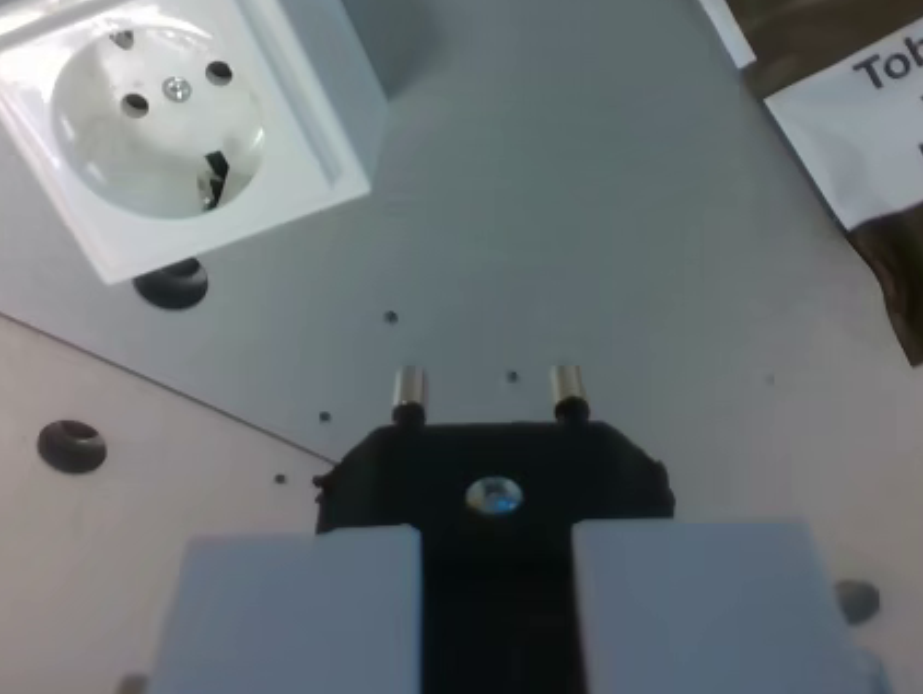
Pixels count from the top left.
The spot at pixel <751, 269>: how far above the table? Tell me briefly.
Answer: It's 0 millimeters up.
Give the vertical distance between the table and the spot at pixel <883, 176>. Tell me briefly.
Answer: It's 15 millimeters up.
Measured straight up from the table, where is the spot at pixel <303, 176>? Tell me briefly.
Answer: It's 48 millimeters up.
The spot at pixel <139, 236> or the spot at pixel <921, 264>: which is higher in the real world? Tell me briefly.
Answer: The spot at pixel <139, 236> is higher.
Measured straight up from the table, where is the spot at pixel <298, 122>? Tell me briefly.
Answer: Its height is 48 millimeters.
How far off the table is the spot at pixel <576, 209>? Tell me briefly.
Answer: It's 0 millimeters up.
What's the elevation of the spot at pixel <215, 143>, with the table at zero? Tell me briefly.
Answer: Its height is 32 millimeters.
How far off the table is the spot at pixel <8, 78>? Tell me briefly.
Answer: It's 48 millimeters up.
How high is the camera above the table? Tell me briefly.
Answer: It's 280 millimeters up.
